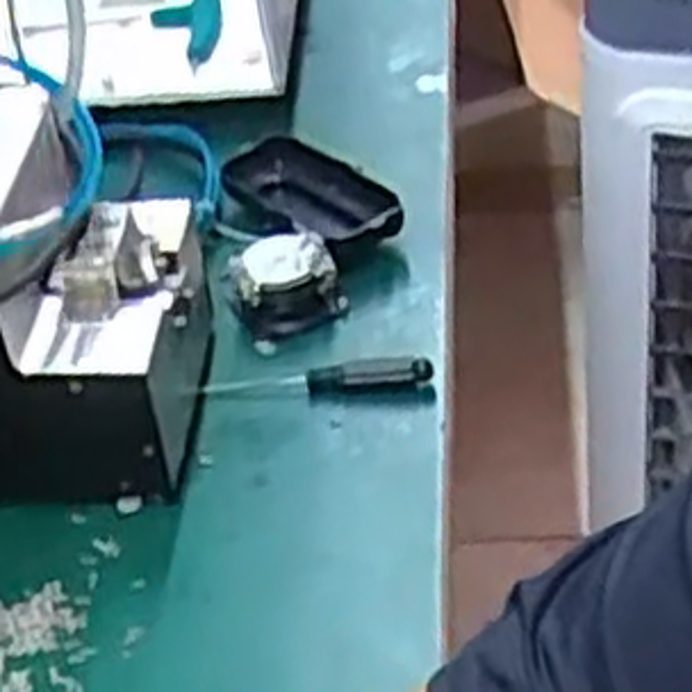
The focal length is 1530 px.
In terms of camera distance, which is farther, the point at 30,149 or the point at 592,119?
the point at 592,119

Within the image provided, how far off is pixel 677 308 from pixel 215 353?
288 mm

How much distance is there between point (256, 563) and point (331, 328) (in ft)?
0.49

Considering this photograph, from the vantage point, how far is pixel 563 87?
1704 mm

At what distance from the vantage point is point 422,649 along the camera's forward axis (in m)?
0.62

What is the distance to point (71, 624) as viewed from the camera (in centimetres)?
64.5

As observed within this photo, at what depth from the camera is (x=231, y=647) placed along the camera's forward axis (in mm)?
633

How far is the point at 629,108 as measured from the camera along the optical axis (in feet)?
2.62

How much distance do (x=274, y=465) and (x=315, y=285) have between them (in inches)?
4.21

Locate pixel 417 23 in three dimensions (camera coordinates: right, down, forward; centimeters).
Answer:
(4.7, -20.9, 98.6)

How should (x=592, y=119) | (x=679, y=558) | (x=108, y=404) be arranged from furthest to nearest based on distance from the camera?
(x=592, y=119)
(x=108, y=404)
(x=679, y=558)

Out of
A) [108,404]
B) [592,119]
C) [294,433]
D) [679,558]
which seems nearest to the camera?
[679,558]

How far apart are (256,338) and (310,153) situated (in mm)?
156

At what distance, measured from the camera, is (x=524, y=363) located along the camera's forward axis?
2112mm

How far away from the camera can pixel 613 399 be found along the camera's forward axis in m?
0.95

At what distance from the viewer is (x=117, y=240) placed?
678mm

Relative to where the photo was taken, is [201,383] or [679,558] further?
[201,383]

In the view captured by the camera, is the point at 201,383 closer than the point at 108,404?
No

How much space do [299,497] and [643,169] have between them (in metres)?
0.27

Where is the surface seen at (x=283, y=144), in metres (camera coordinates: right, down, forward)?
(-0.035, -0.114, 0.869)

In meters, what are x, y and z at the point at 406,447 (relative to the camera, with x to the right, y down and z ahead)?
(0.028, 0.046, 0.702)

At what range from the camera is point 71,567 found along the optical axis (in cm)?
66.5

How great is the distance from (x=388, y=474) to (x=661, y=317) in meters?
0.27
